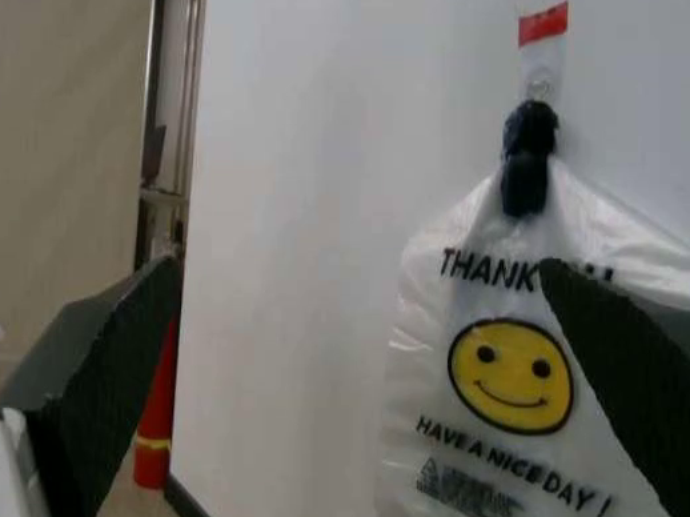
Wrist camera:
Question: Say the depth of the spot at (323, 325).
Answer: Around 68.4 centimeters

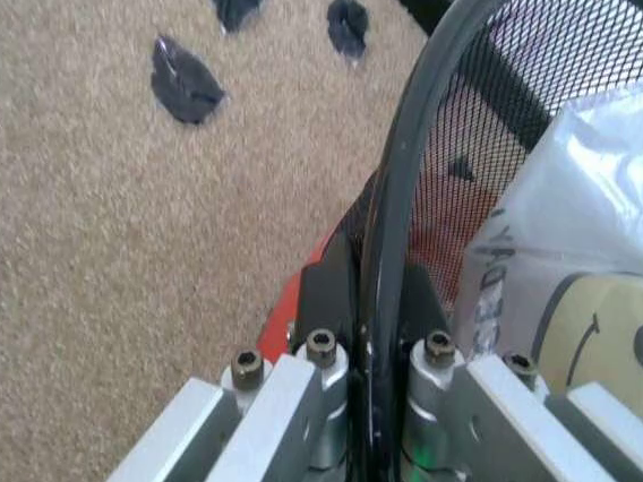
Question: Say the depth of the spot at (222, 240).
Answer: Around 31.5 centimeters

